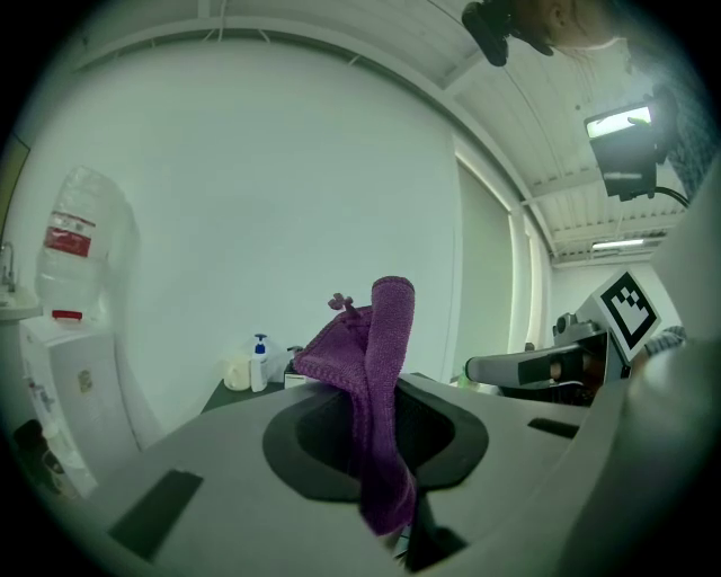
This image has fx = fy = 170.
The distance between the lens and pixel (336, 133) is 62.3cm.
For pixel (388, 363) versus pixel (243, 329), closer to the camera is pixel (388, 363).
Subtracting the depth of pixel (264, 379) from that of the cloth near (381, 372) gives -37.7cm.
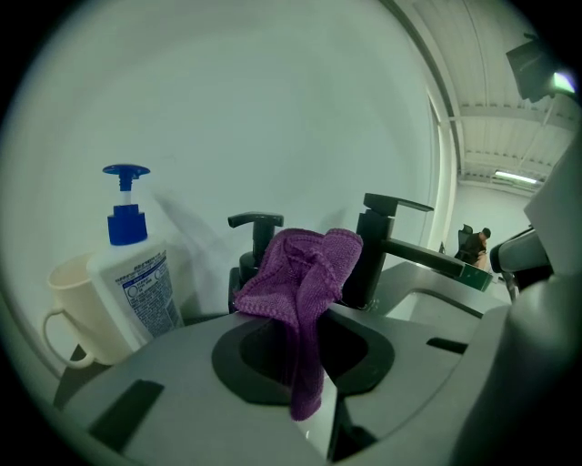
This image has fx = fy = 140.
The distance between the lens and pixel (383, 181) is 27.2cm.
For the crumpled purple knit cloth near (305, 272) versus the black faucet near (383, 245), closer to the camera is the crumpled purple knit cloth.
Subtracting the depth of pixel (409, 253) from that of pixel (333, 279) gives -5.9cm.
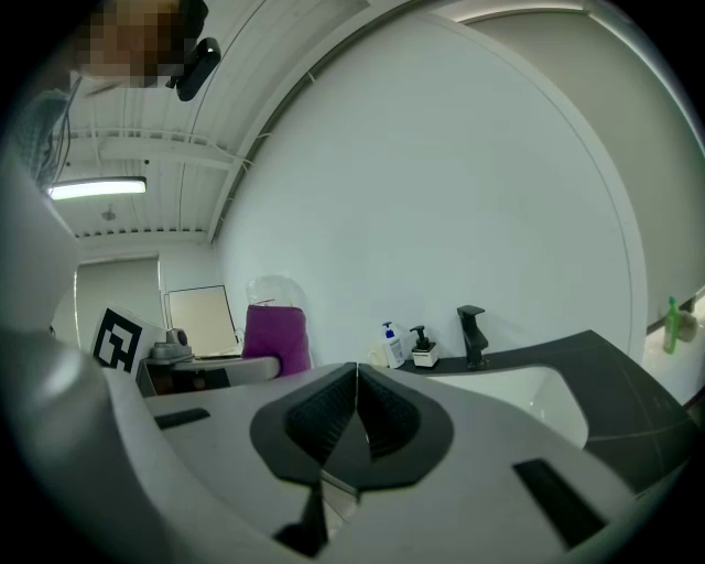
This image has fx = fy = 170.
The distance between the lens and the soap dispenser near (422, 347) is 53.2cm.
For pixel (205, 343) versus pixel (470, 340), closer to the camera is pixel (470, 340).
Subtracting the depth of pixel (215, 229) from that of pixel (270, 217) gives -115.4cm.
